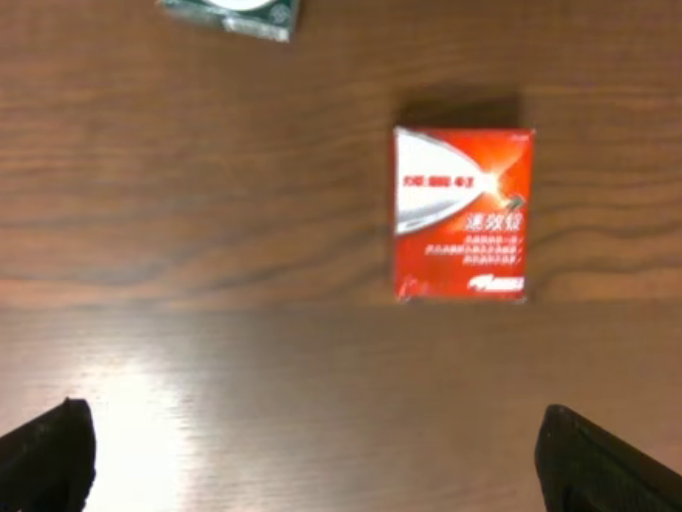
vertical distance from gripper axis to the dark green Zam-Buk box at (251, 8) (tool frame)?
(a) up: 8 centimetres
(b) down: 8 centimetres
a
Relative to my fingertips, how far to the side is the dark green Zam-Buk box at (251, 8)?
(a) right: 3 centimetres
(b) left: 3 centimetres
b
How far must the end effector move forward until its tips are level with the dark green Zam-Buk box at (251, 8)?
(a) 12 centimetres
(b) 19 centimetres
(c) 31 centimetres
b
